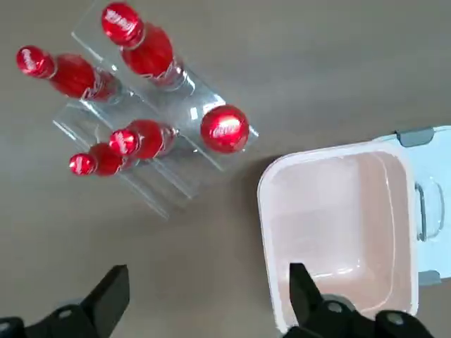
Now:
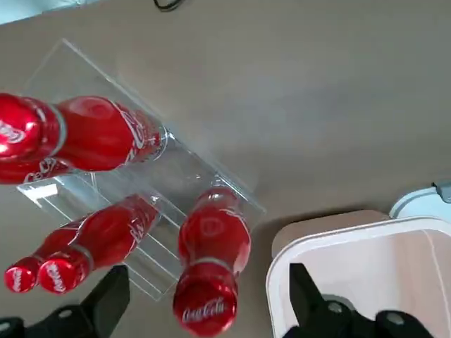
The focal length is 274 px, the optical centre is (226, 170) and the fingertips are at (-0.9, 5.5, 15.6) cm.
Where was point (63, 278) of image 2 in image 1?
[126, 144]
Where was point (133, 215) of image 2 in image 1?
[162, 128]
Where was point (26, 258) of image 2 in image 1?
[84, 153]
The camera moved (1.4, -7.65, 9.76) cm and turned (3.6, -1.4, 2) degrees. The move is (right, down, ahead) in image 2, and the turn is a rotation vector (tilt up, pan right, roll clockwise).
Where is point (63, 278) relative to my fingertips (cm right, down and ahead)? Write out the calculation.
Match in image 1: (126, 144)
Lens distortion: small
With the camera's turn undone = (126, 144) rotated by (-3.6, 1.4, -2) degrees = (133, 165)
Parallax in y = 165 - 278 = -113 px
Pixels from centre = 165 - 170 = -5 px
Depth = (focal length * move down - pixels from centre * move ahead) / parallax = (274 * (-7.65) - (-5) * 9.76) / (-113) = (-2096.1 - (-48.8)) / (-113) = -2047.3 / (-113) = 18.1 cm
Right of the camera ≈ -10.9 cm
Down from the camera ≈ 7.3 cm
From the fingertips = (right, down, depth) - fingertips = (-10.9, 7.3, 18.1) - (-0.9, 5.5, 15.6) = (-10.0, 1.8, 2.5) cm
Between the fingers? no
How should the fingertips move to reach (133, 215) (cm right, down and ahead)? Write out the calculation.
Match in image 1: (162, 128)
Lens distortion: small
With the camera's turn undone = (162, 128) rotated by (-3.6, 1.4, -2) degrees = (168, 148)
Parallax in y = 148 - 215 = -67 px
Pixels from centre = 148 - 170 = -22 px
Depth = (focal length * move down - pixels from centre * move ahead) / parallax = (274 * (-7.65) - (-22) * 9.76) / (-67) = (-2096.1 - (-214.72)) / (-67) = -1881.38 / (-67) = 28.1 cm
Right of the camera = (x - centre x) * depth / focal length = (133 - 226) * 28.1 / 274 = -9.5 cm
Down from the camera = (y - centre y) * depth / focal length = (215 - 170) * 28.1 / 274 = 4.6 cm
From the fingertips = (right, down, depth) - fingertips = (-9.5, 4.6, 28.1) - (-0.9, 5.5, 15.6) = (-8.6, -0.9, 12.5) cm
Between the fingers? no
